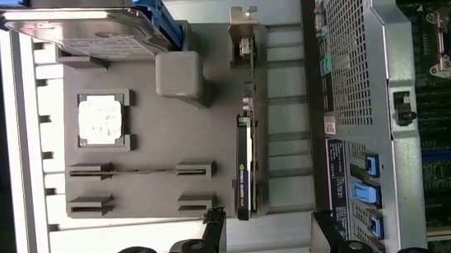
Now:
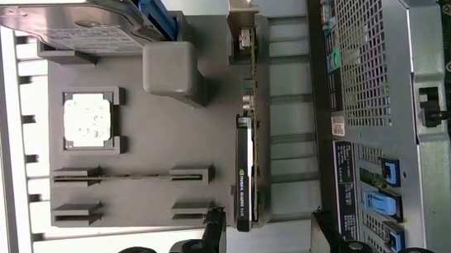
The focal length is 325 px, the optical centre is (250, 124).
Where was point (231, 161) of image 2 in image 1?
[232, 157]
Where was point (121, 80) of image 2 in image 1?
[131, 83]
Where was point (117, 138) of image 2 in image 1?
[127, 136]
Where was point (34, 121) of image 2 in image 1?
[49, 120]
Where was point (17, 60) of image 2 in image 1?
[35, 64]
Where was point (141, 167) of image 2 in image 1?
[150, 163]
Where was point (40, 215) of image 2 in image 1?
[56, 207]
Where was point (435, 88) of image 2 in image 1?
[407, 92]
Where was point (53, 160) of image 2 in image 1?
[68, 156]
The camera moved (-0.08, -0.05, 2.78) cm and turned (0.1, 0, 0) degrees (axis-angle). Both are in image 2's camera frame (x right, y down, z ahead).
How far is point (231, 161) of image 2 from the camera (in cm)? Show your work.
Match in image 1: (232, 157)
Lens distortion: small
Without the rotation = (232, 157) rotated by (-0.1, 0, 0) degrees = (232, 158)
Shift in y = 158 - 161 = -3 px, too small to triangulate
Depth by eye ≈ 32.1 cm
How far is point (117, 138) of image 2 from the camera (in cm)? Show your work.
Match in image 1: (127, 136)
Lens distortion: small
Without the rotation = (127, 136) rotated by (-0.1, 0, 0) degrees = (127, 137)
Shift in x = 127 - 117 = 10 px
Pixels from centre = 127 - 250 = -123 px
Depth = (focal length * move right - pixels from centre * move ahead) / shift = (325 * (-0.08) - (-123) * 2.78) / 10 = (-26 - (-341.94)) / 10 = 315.94 / 10 = 31.6 cm
